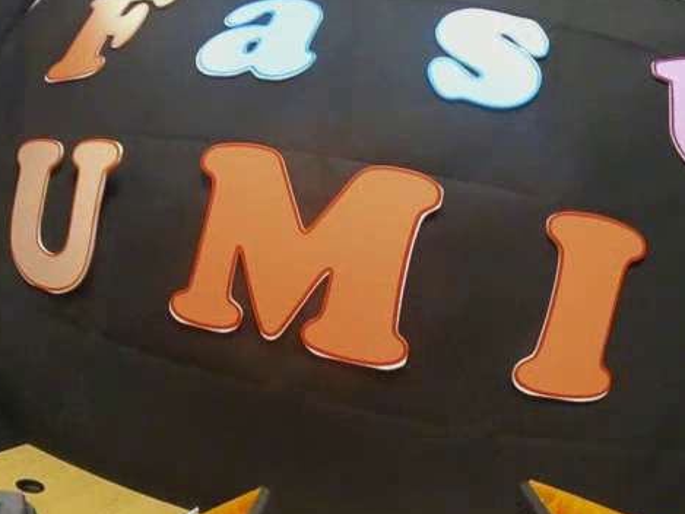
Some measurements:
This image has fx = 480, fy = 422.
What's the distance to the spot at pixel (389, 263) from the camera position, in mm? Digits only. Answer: 617
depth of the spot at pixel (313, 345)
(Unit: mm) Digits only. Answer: 630
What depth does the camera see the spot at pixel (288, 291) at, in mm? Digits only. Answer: 640
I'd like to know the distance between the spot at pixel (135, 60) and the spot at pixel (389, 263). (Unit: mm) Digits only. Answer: 633
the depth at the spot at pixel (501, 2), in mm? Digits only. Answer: 637
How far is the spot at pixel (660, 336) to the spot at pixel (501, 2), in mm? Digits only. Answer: 652
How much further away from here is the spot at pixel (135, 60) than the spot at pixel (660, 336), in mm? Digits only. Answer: 185
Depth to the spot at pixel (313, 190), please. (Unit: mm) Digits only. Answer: 647
